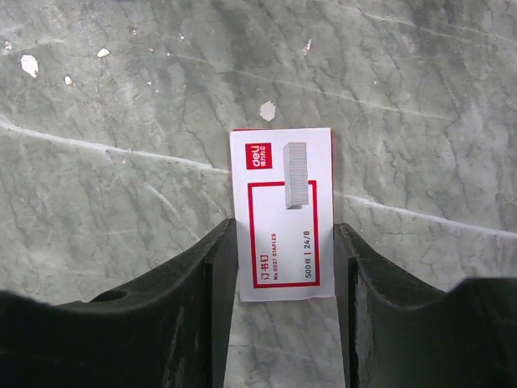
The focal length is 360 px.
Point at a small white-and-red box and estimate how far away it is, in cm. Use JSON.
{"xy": [281, 211], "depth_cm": 14.3}
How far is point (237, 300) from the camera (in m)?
0.157
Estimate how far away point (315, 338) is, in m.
0.162
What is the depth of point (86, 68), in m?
0.142
